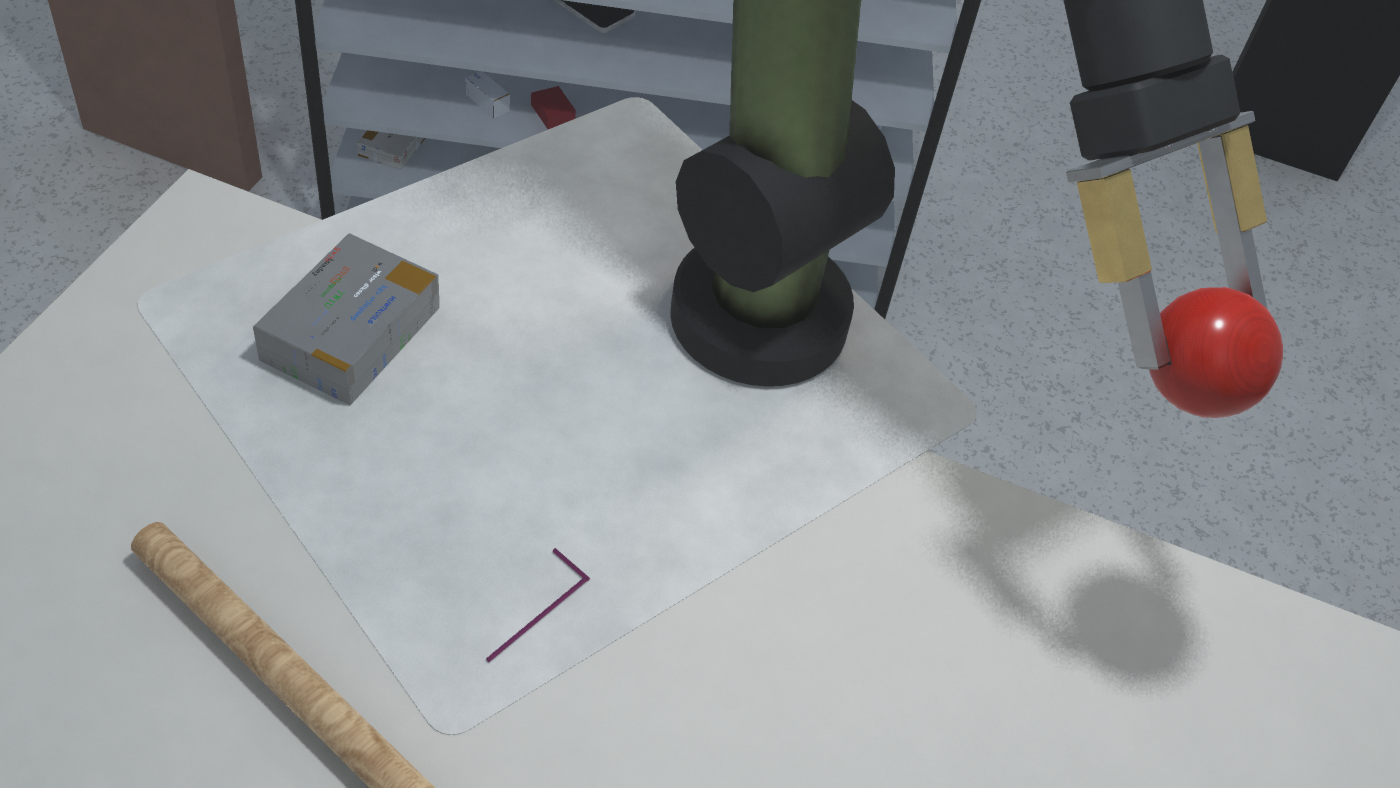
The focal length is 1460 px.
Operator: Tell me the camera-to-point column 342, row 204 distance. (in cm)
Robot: 232.9 centimeters
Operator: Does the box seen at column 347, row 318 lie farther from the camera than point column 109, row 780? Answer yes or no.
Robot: yes
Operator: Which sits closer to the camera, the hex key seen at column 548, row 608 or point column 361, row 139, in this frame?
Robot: the hex key seen at column 548, row 608
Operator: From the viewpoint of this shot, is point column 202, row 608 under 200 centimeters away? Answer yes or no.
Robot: yes
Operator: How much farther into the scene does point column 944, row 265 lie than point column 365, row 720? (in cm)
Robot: 155.8 centimeters
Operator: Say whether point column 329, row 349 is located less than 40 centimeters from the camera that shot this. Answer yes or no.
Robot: no
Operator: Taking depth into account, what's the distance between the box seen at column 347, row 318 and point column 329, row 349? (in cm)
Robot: 3.0 centimeters
